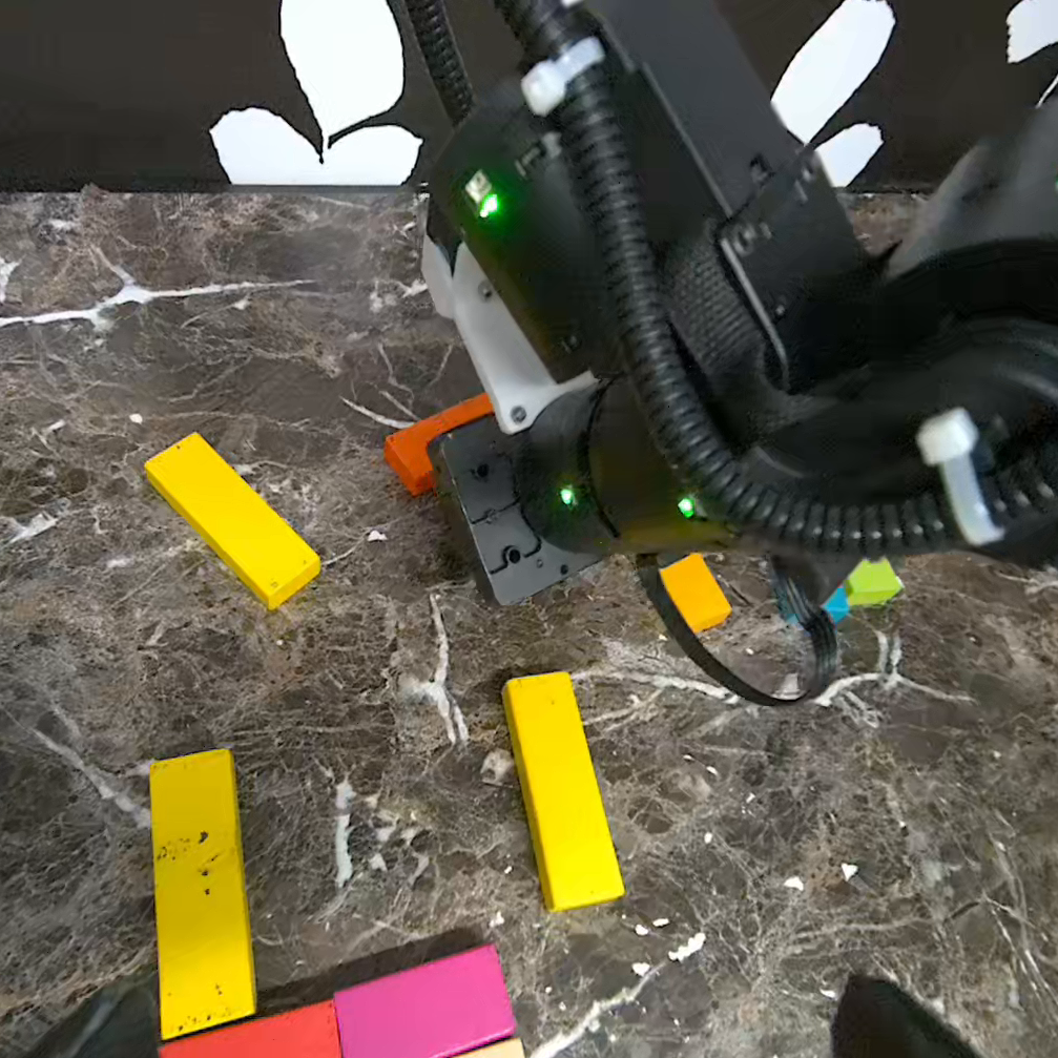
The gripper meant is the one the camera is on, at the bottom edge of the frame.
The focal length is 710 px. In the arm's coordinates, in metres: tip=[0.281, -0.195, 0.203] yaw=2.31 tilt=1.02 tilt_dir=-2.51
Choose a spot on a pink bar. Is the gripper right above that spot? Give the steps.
Pink bar: at (428, 1013)
Spot straight below the gripper: (393, 1044)
Gap right in the picture: about 0.012 m
Gap up in the picture: about 0.008 m
Picture right, in the arm's axes = (cos(yaw), sin(yaw)) = (cos(2.31), sin(2.31)) = (-0.674, 0.739)
Picture up, in the arm's axes = (-sin(yaw), cos(yaw)) = (-0.739, -0.674)
Move = gap right * picture right + gap up * picture up = 0.012 * (-0.674, 0.739) + 0.008 * (-0.739, -0.674) = (-0.014, 0.003) m
Target = tip + move = (0.281, -0.195) + (-0.014, 0.003) = (0.267, -0.192) m
Length of the move = sqrt((-0.014)^2 + 0.003^2) = 0.014 m
Lined up (within 0.02 m)? 0.014 < 0.02, so yes
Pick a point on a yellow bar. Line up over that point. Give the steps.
Yellow bar: at (196, 829)
Spot straight below the gripper: (393, 1044)
Gap right in the picture: about -0.077 m
Gap up in the picture: about 0.064 m
Picture right, in the arm's axes = (cos(yaw), sin(yaw)) = (cos(2.31), sin(2.31)) = (-0.674, 0.739)
Picture up, in the arm's axes = (-sin(yaw), cos(yaw)) = (-0.739, -0.674)
Move = gap right * picture right + gap up * picture up = -0.077 * (-0.674, 0.739) + 0.064 * (-0.739, -0.674) = (0.005, -0.100) m
Target = tip + move = (0.281, -0.195) + (0.005, -0.100) = (0.286, -0.295) m
Length of the move = sqrt(0.005^2 + (-0.100)^2) = 0.100 m
Lined up to begin with (within 0.02 m)? 0.100 >= 0.02, so no
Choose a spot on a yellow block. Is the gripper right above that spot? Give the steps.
Yellow block: at (203, 488)
Spot straight below the gripper: (393, 1044)
Gap right in the picture: about -0.102 m
Gap up in the picture: about 0.211 m
Picture right, in the arm's axes = (cos(yaw), sin(yaw)) = (cos(2.31), sin(2.31)) = (-0.674, 0.739)
Picture up, in the arm's axes = (-sin(yaw), cos(yaw)) = (-0.739, -0.674)
Move = gap right * picture right + gap up * picture up = -0.102 * (-0.674, 0.739) + 0.211 * (-0.739, -0.674) = (-0.087, -0.218) m
Target = tip + move = (0.281, -0.195) + (-0.087, -0.218) = (0.194, -0.413) m
Length of the move = sqrt((-0.087)^2 + (-0.218)^2) = 0.235 m
Lined up (within 0.02 m)? 0.235 >= 0.02, so no
